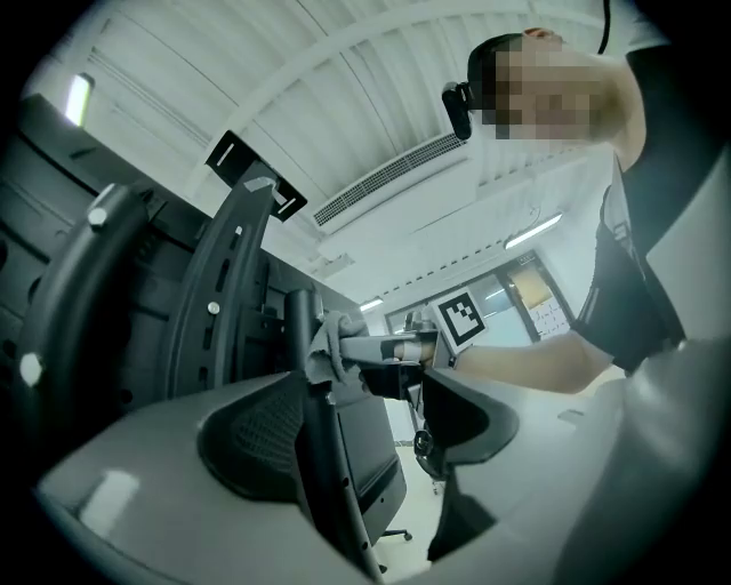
the point at column 497, row 313 z distance from camera ... 2.93 meters
the pole at column 300, row 326 observed depth ... 0.19 meters
the point at column 331, row 195 or the point at column 422, row 290 in front ... the point at column 331, row 195
the point at column 503, row 283 distance from viewpoint ... 3.01 meters
the point at column 298, row 421 vs the point at column 507, row 271 farther ... the point at column 507, row 271
